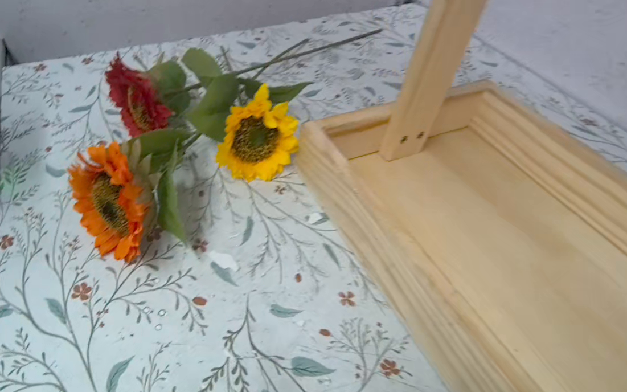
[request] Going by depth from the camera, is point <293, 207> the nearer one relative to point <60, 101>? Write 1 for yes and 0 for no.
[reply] 1
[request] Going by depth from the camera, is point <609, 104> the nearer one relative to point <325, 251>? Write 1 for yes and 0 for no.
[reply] 0
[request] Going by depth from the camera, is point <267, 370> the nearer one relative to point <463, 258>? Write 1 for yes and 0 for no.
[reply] 1
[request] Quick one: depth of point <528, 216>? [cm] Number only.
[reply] 41.5
